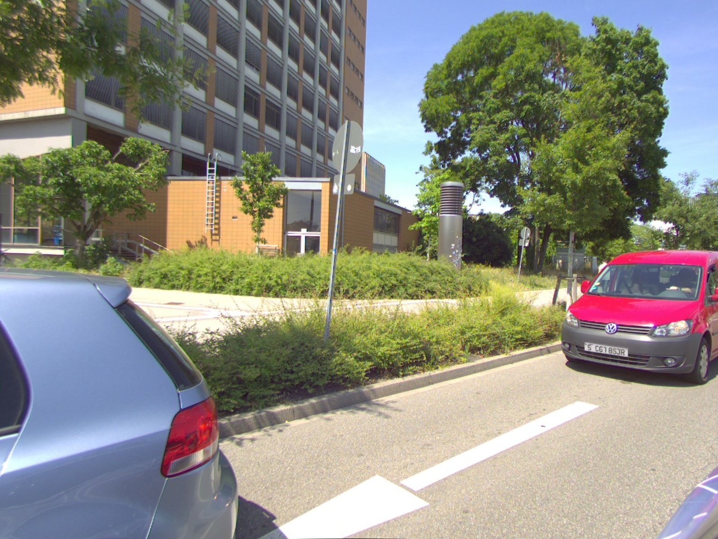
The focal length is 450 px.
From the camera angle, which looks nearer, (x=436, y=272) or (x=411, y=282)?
(x=411, y=282)

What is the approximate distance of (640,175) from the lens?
1272 inches

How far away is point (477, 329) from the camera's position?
700 cm

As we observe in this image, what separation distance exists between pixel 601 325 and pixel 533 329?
66.7 inches

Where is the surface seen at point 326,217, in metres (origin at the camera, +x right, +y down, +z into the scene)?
(-1.61, -2.49, 22.30)

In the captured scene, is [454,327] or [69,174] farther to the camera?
[69,174]

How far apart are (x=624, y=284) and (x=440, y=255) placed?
9177 millimetres

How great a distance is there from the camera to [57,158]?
19.4m

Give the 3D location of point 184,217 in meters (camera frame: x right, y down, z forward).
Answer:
(-9.53, -2.73, 24.16)

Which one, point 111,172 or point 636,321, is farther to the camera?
point 111,172

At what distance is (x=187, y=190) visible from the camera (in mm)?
24083

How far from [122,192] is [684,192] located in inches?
942

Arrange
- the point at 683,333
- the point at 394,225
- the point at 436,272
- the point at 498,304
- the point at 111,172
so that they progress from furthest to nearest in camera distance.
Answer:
the point at 394,225
the point at 111,172
the point at 436,272
the point at 498,304
the point at 683,333

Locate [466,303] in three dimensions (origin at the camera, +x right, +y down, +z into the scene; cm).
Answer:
(196, 60, 820)

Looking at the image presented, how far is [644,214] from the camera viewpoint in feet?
105

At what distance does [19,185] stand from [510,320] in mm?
21039

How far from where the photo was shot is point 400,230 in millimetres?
33555

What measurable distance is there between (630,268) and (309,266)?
31.0 feet

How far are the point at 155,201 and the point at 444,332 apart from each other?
22.4 metres

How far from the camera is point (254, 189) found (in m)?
16.7

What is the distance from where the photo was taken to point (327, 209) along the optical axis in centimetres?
2229

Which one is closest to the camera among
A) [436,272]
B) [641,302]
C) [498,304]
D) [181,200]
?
[641,302]

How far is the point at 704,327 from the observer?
5818mm
